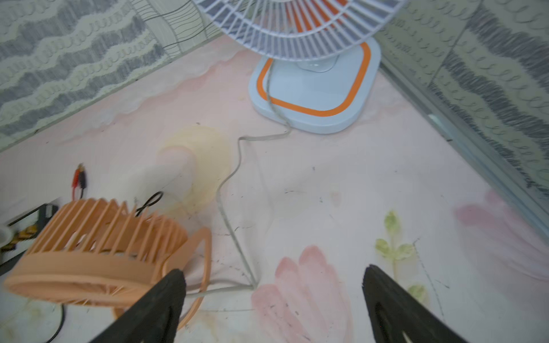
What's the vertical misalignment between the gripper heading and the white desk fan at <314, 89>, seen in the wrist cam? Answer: up 5.6 centimeters
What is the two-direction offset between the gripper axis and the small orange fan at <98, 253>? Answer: left 14.5 centimeters and down 4.3 centimeters
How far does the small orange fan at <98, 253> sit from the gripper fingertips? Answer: 15.9 centimeters
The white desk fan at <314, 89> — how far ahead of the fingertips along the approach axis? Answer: 25.6 centimeters
